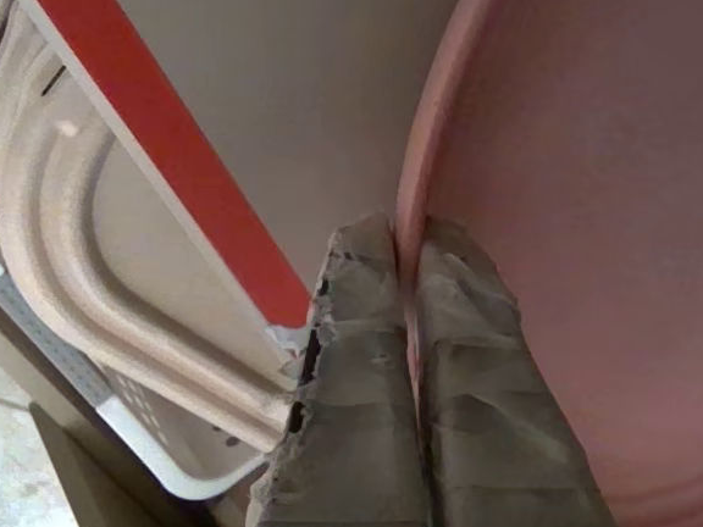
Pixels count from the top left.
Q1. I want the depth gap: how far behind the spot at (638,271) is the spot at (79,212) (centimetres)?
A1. 4.7

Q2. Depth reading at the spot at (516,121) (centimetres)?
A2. 14.6

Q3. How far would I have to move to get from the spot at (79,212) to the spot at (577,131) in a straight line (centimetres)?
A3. 14.0

